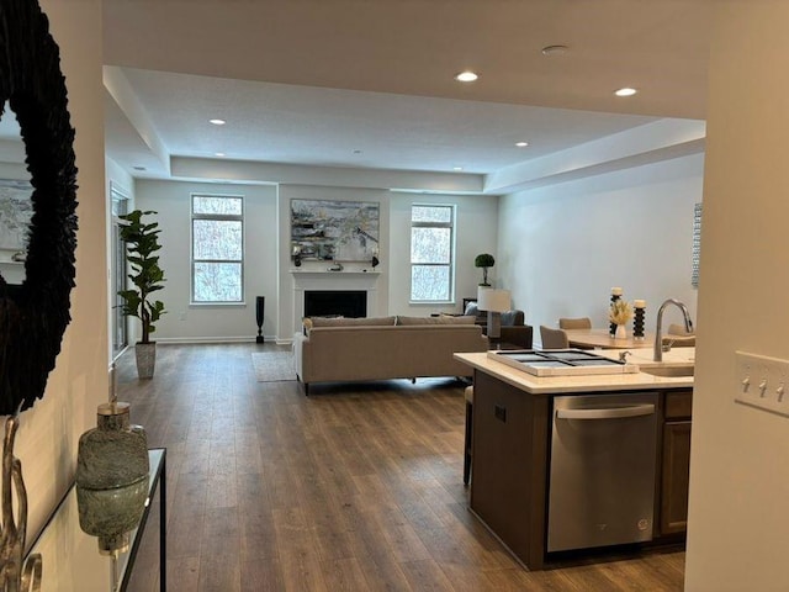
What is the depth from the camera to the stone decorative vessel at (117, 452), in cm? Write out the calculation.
Edge pixels: (112, 402), (112, 489)
Real size parallel to the image plane ≈ 21.8 cm
Size in pixels = 489 - 402 = 87 px
Focal length ≈ 580 px
Depth = focal length · real size / size in pixels = 580 · 21.8 / 87 = 145.3 cm
